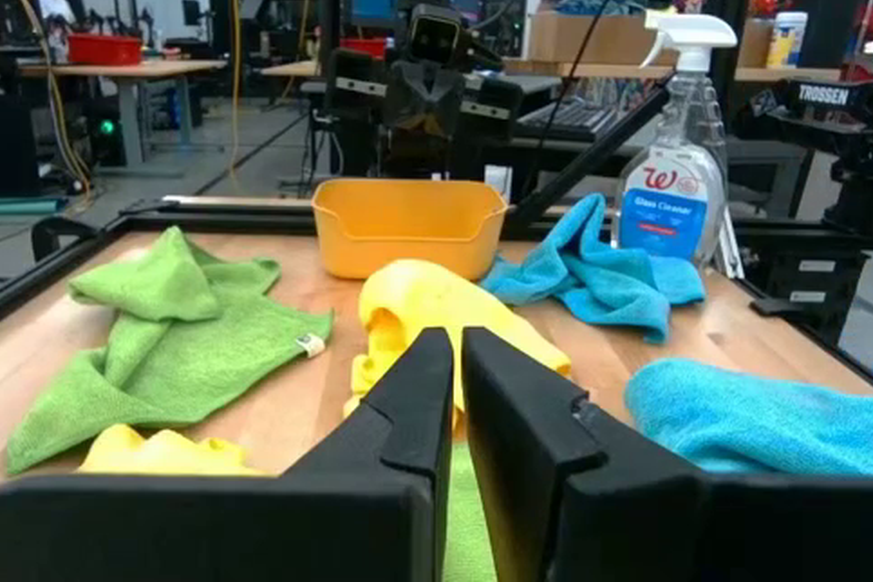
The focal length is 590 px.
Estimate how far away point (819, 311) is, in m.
0.787
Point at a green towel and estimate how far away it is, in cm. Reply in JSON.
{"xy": [203, 337], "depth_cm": 49.2}
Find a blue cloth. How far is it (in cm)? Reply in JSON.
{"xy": [620, 286], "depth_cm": 55.4}
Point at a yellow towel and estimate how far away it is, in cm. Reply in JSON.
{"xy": [416, 299], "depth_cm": 43.1}
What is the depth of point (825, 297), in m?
0.782
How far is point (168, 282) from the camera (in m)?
0.510
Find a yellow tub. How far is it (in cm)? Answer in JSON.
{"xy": [387, 219], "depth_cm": 73.3}
